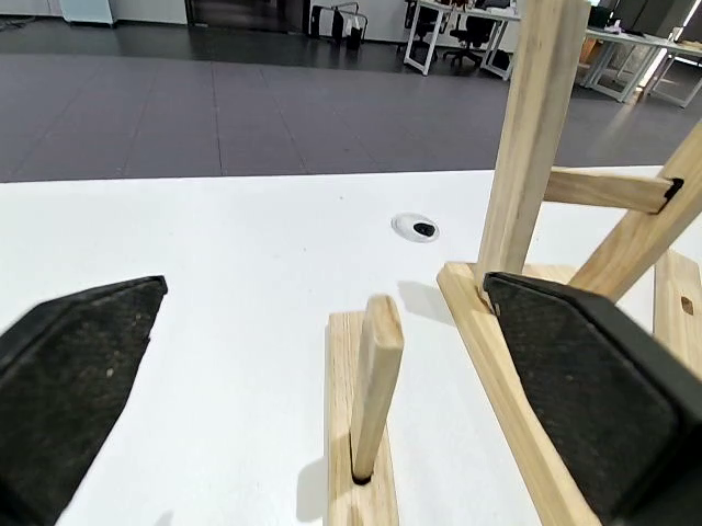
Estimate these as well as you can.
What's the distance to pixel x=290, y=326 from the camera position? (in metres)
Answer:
About 0.284 metres
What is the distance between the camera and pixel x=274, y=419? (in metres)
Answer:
About 0.224 metres
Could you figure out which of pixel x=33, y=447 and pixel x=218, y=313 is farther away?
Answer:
Pixel x=218, y=313
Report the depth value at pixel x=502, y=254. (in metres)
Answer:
About 0.257 metres
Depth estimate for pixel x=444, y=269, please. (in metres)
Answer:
About 0.348 metres
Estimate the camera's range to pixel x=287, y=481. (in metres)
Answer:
About 0.198 metres
